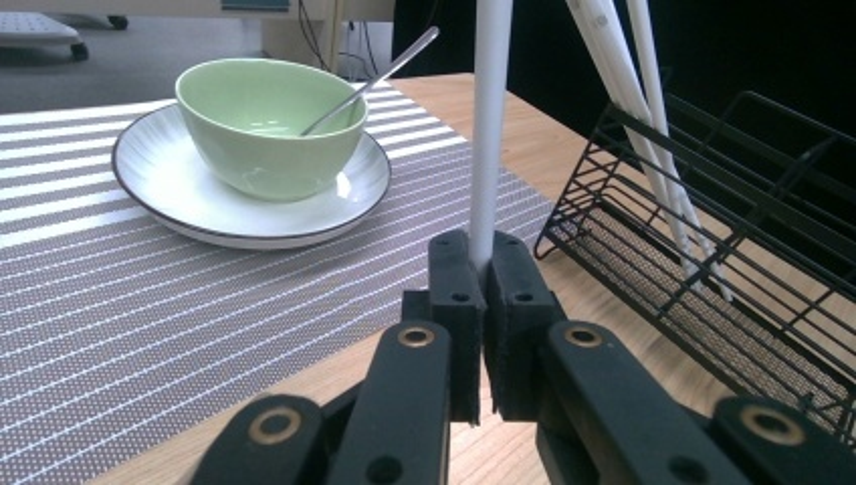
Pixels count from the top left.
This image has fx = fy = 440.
- will need to grip the pale green bowl, how wide is it
(in mm)
- ~102 mm
- Which of the grey-and-white striped placemat and the pale green bowl is the camera farther from?
- The pale green bowl
